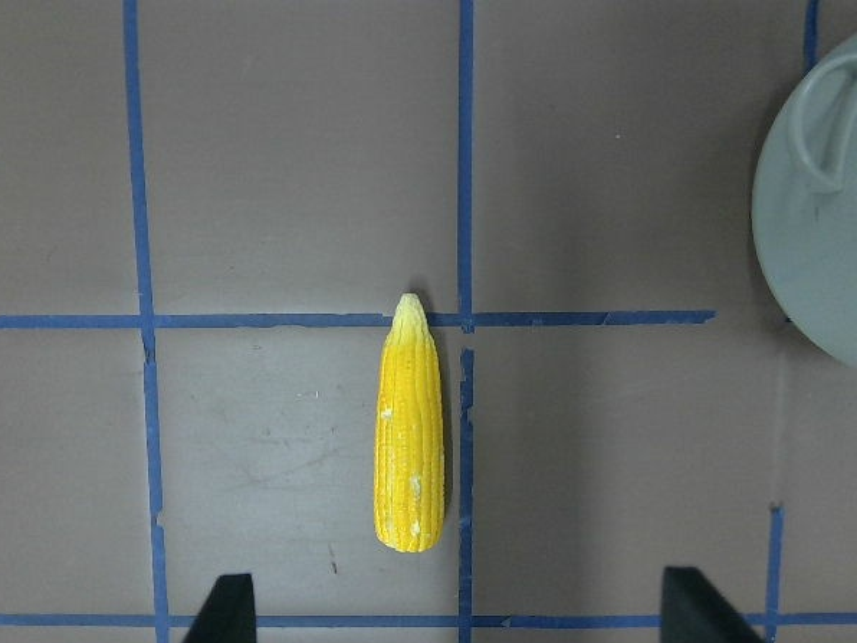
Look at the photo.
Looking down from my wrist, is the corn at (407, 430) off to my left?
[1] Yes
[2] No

1

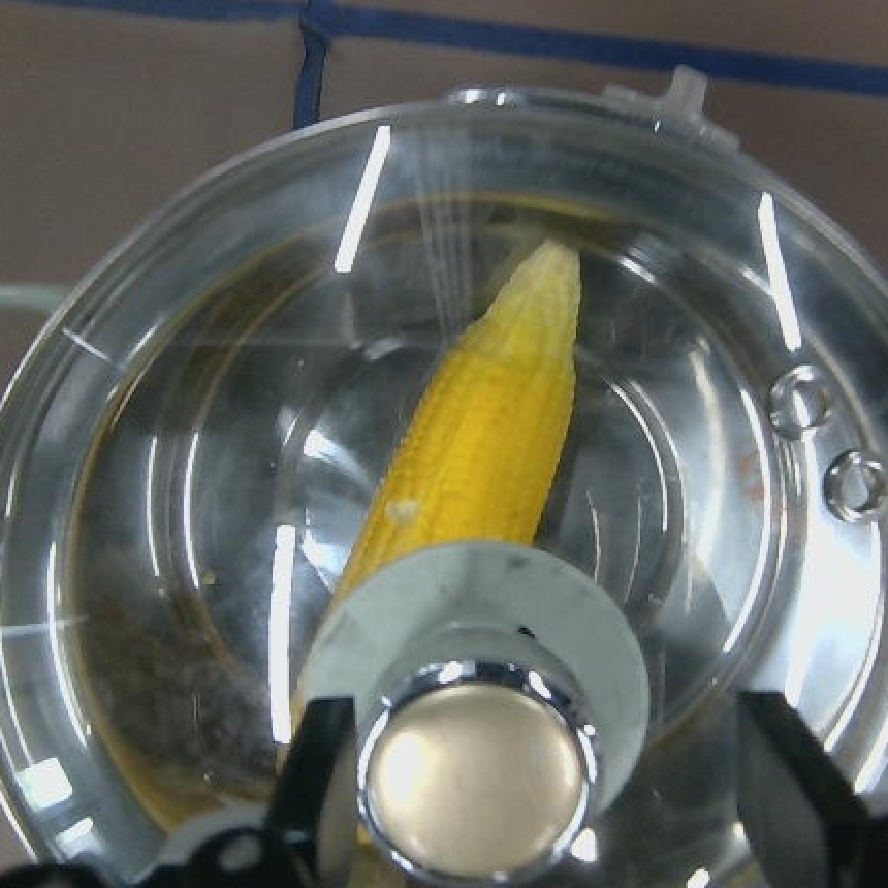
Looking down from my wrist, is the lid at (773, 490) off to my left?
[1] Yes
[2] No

2

